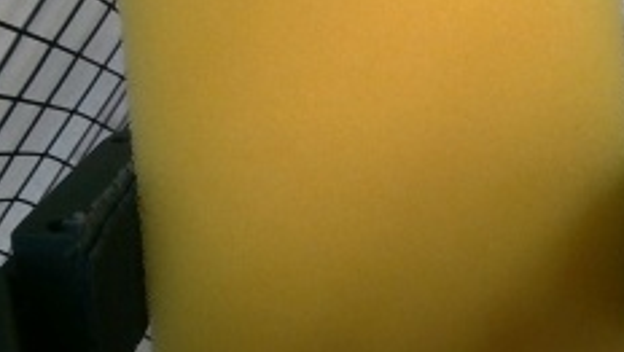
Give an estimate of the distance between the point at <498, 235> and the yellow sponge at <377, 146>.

1.9 cm

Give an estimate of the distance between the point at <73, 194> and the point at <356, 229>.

3.6 cm

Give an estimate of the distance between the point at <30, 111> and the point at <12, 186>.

2.0 cm

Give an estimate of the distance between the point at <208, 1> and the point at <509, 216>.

4.7 cm

